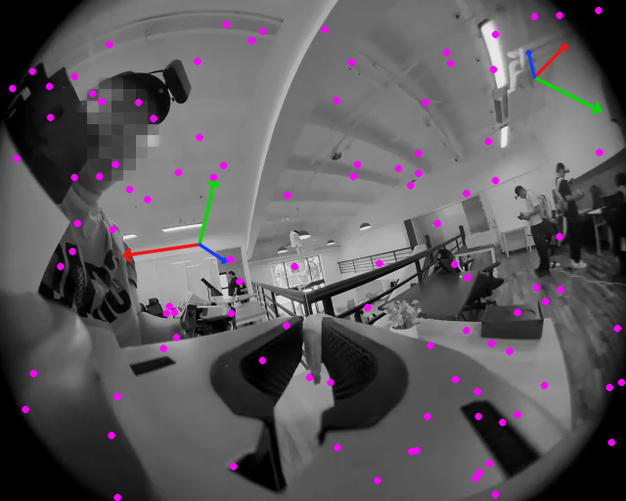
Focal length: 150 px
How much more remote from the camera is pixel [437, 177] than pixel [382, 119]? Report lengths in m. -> 2.06 m
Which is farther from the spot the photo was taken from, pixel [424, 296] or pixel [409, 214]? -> Pixel [409, 214]
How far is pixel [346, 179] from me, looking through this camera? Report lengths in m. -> 4.61 m
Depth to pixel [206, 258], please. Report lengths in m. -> 4.41 m
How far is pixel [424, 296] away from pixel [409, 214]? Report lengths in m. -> 5.97 m
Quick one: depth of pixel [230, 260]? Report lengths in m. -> 5.26 m
